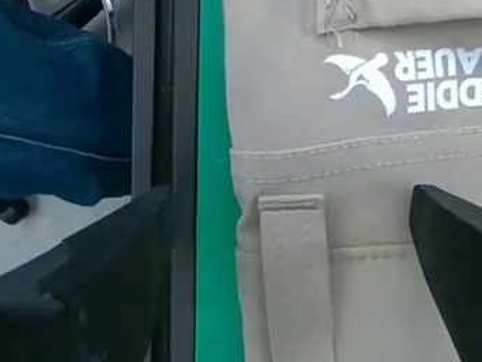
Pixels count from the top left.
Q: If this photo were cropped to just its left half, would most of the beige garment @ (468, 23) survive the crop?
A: no
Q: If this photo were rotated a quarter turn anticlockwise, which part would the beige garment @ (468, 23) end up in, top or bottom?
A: top
